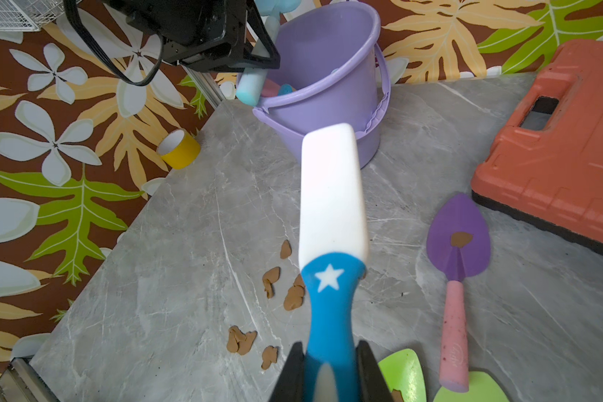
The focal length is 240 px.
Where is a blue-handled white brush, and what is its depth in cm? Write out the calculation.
Pixel: (333, 241)
Edges: (303, 279), (359, 279)
Size in pixels = 359 − 303 = 56 px
True size ≈ 2.4 cm
Depth = focal length × true size ÷ size in pixels = 240 × 2.4 ÷ 56 = 10.3 cm
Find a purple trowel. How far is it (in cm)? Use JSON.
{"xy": [457, 236], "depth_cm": 31.4}
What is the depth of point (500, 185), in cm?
28.0
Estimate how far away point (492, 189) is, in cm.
28.9
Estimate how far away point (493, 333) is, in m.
0.26
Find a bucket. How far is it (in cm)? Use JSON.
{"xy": [326, 41], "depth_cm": 39.9}
